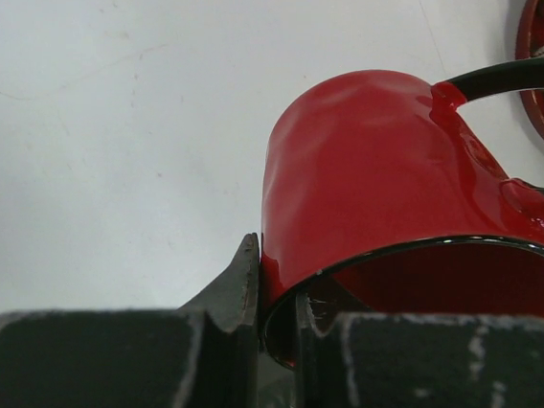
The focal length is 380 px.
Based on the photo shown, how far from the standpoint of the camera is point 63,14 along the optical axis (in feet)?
1.132

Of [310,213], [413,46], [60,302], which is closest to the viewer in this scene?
[310,213]

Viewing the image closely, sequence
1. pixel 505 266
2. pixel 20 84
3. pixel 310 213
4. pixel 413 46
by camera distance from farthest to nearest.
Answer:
pixel 413 46 → pixel 20 84 → pixel 505 266 → pixel 310 213

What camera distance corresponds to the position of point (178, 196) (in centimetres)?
38.2

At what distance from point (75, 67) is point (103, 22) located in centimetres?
5.0

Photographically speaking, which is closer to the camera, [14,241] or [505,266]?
[505,266]

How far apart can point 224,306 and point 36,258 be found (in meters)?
0.358

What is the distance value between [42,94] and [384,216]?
36.9 cm

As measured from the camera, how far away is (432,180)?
94 mm

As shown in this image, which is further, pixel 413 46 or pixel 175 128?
pixel 413 46

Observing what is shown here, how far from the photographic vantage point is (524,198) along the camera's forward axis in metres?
0.093

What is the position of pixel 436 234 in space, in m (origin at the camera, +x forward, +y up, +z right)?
(0.084, -0.007, 0.038)

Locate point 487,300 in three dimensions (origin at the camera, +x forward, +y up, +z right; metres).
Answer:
(0.134, -0.035, 0.079)

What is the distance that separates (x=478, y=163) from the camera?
10.1cm

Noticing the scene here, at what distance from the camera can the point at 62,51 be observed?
1.143ft

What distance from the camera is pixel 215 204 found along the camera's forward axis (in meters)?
0.389

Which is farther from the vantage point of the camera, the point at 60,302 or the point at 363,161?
the point at 60,302

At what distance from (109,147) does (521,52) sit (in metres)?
0.464

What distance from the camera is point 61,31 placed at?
0.346 m

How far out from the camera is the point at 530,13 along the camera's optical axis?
16.02 inches

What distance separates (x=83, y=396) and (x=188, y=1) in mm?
399

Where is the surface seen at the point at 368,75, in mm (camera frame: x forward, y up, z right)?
(131, 46, 34)

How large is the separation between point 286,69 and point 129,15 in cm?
15.8
